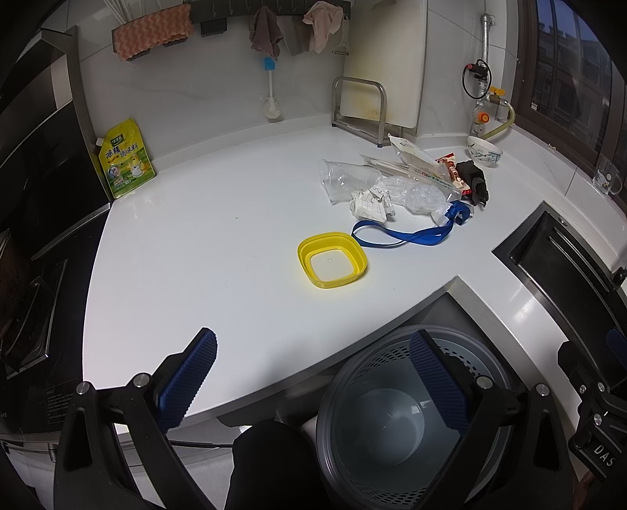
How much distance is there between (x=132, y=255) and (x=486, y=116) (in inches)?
36.41

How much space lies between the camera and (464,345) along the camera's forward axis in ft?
0.905

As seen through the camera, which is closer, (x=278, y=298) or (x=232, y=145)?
(x=278, y=298)

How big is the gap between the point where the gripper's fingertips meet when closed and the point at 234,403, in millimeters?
128

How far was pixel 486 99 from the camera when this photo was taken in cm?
46.1

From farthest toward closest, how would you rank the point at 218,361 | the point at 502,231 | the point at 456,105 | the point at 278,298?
the point at 456,105, the point at 502,231, the point at 278,298, the point at 218,361

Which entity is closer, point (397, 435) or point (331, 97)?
point (397, 435)

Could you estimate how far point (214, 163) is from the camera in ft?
1.652

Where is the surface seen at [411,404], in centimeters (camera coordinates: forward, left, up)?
(42.3, -21.1, -30.5)

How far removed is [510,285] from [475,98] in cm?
59.6

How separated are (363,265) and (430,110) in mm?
521

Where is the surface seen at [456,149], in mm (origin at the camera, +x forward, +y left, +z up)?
(586, -442, 352)

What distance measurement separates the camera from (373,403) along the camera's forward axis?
17.58 inches

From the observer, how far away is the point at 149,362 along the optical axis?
19.3cm

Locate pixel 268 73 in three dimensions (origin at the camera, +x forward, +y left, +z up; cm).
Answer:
(47.4, 11.7, 49.3)

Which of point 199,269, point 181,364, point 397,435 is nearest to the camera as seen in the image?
point 181,364

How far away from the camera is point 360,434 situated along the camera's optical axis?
1.328 feet

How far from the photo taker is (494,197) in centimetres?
40.4

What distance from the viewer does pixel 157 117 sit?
415mm

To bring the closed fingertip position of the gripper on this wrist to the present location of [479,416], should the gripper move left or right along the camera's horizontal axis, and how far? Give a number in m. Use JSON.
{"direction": "right", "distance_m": 0.050}

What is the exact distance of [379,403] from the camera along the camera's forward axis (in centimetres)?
44.6

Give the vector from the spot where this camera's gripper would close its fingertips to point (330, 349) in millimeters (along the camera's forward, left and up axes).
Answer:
(82, -16, -45)

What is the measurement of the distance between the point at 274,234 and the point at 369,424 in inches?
16.90

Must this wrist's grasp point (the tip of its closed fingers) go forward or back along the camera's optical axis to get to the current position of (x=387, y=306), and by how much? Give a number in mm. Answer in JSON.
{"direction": "forward", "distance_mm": 111}

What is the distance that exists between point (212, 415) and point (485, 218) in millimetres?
496

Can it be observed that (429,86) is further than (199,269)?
Yes

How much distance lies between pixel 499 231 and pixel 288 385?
409 millimetres
